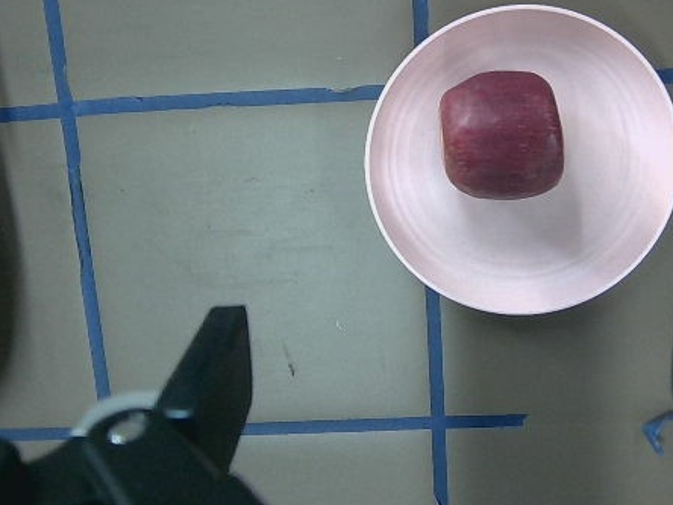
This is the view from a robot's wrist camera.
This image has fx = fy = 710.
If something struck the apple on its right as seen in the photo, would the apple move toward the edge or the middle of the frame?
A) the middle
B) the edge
A
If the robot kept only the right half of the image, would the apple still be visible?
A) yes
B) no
A
